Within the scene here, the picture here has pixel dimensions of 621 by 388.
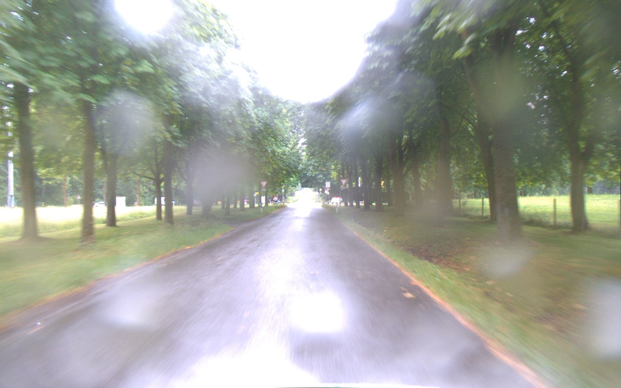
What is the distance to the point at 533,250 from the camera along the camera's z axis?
14.1 metres

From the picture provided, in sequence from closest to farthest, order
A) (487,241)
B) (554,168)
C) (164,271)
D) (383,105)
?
1. (164,271)
2. (487,241)
3. (554,168)
4. (383,105)

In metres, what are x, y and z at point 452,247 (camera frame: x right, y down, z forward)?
(4.54, 1.78, 17.34)

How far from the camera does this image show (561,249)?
1433 centimetres

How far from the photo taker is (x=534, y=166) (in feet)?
91.7

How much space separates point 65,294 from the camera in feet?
28.2

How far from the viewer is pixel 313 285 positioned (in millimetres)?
8580

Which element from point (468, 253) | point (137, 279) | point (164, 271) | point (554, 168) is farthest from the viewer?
point (554, 168)

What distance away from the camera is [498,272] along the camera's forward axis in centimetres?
1195

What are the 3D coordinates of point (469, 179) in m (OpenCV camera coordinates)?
(10.92, -0.74, 37.15)

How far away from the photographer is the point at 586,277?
9941 millimetres

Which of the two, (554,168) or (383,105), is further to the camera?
(383,105)

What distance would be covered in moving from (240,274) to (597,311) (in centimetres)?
615

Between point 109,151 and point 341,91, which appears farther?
point 109,151

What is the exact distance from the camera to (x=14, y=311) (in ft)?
23.8

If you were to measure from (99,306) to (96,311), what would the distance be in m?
0.31

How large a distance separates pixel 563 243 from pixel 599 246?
111cm

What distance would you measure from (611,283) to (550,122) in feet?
62.9

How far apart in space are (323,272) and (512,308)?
3.52 metres

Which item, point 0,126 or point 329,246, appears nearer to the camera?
point 329,246

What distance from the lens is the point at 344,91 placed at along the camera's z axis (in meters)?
18.4

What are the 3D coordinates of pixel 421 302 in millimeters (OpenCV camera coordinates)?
(1551, 1548, 7626)

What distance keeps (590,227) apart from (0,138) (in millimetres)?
26723
